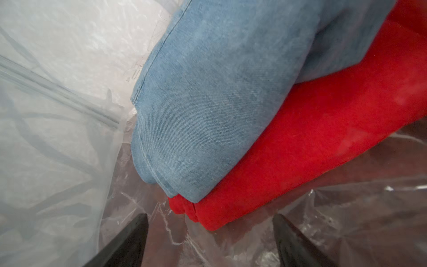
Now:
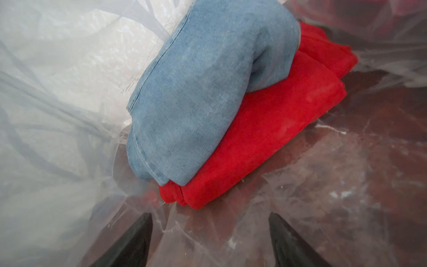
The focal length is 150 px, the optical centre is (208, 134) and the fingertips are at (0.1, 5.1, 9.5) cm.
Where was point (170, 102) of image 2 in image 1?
[179, 96]
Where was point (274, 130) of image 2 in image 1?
[329, 143]
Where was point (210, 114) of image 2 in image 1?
[235, 119]
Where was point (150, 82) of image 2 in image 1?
[155, 68]
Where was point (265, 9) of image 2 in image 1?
out of view
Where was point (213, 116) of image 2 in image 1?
[239, 122]
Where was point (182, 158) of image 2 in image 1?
[195, 171]
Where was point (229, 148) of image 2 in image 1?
[260, 163]
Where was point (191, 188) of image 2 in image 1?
[206, 206]
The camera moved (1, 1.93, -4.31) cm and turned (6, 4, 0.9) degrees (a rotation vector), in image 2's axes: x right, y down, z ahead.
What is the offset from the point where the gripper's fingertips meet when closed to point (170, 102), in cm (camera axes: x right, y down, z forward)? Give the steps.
In image 1: (179, 96)
Lens distortion: small
Without the rotation = (179, 96) rotated by (-6, -4, -0.9) degrees = (168, 112)
Disparity in y = 112 − 102 = 10 px
Pixels from centre = 112 − 134 = -22 px
Depth = (focal length × move down − pixels from centre × move ahead) ÷ disparity = (150 × 1.93 − (-22) × (-4.31)) ÷ 10 = (289.5 − 94.82) ÷ 10 = 194.68 ÷ 10 = 19.5 cm
Right of the camera ≈ -5.0 cm
Down from the camera ≈ -3.9 cm
From the fingertips = (right, down, depth) − fingertips = (-5.0, -3.9, 19.5) − (0.1, 5.1, 9.5) = (-5.1, -9.0, 10.0) cm
Between the fingers? no
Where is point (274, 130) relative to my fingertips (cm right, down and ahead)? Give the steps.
In image 1: (329, 143)
Lens distortion: small
Without the rotation = (329, 143) rotated by (-6, -4, -0.9) degrees = (314, 156)
Disparity in x = 314 − 274 = 40 px
Pixels from centre = 314 − 208 = 106 px
Depth = (focal length × move right − pixels from centre × move ahead) ÷ disparity = (150 × 1 − 106 × (-4.31)) ÷ 40 = (150 − (-456.86)) ÷ 40 = 606.86 ÷ 40 = 15.2 cm
Right of the camera = (x − centre x) × depth ÷ focal length = (274 − 208) × 15.2 ÷ 150 = 6.7 cm
Down from the camera = (y − centre y) × depth ÷ focal length = (130 − 134) × 15.2 ÷ 150 = -0.4 cm
From the fingertips = (right, down, depth) − fingertips = (6.7, -0.4, 15.2) − (0.1, 5.1, 9.5) = (6.6, -5.5, 5.7) cm
Between the fingers? no
